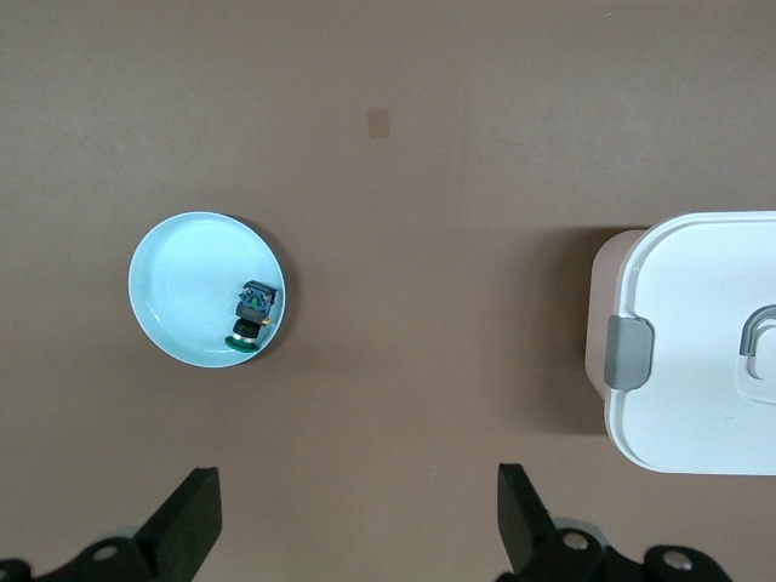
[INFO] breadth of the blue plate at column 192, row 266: 0.185 m
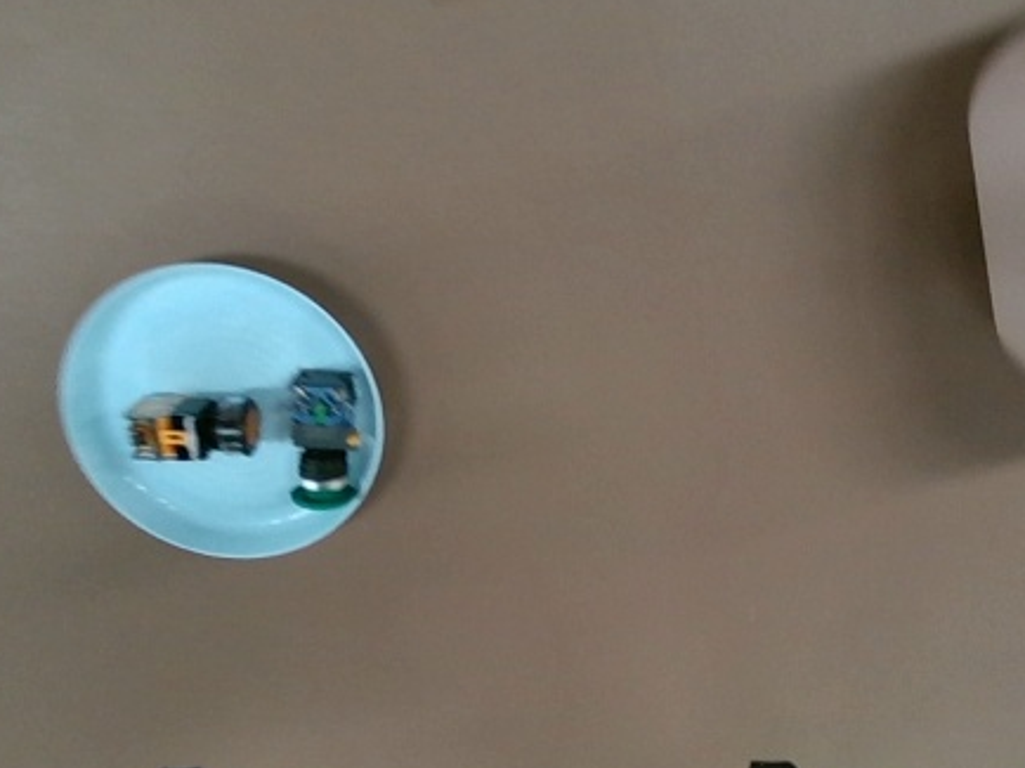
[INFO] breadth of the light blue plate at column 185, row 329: 0.189 m
